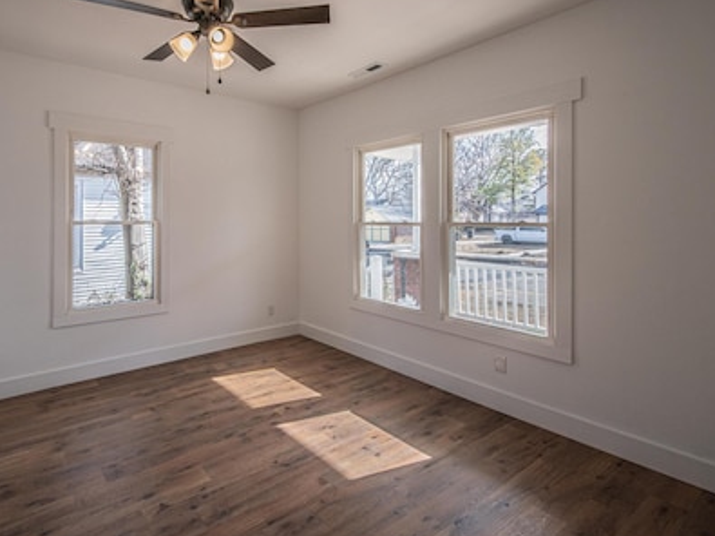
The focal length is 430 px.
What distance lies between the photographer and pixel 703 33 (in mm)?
2601

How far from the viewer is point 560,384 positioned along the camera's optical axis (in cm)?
320

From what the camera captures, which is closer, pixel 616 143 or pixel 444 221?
pixel 616 143

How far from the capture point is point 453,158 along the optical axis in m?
3.76

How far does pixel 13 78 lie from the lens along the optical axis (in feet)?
9.39

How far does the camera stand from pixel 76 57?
3023mm

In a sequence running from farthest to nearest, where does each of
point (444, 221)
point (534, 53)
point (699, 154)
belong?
point (444, 221) → point (534, 53) → point (699, 154)

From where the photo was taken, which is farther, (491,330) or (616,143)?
(491,330)

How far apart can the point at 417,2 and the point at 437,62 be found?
3.25 ft

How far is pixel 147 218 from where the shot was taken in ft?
12.7

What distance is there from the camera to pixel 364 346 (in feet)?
14.7

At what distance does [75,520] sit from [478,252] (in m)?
3.18

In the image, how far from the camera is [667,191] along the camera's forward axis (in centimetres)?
275

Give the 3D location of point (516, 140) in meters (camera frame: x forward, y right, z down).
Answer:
(3.41, 1.11, -0.95)

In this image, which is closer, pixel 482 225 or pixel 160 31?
pixel 160 31

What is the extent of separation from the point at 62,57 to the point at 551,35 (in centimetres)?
361

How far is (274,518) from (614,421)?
84.1 inches

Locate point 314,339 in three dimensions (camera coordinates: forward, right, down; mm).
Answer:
(5067, -573, 825)

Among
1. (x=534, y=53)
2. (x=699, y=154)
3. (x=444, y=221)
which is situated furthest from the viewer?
(x=444, y=221)

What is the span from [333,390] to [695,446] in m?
2.18

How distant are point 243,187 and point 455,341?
2.64 meters

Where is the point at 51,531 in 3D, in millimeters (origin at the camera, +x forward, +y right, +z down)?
(1794, -1421, 1219)

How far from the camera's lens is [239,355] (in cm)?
435
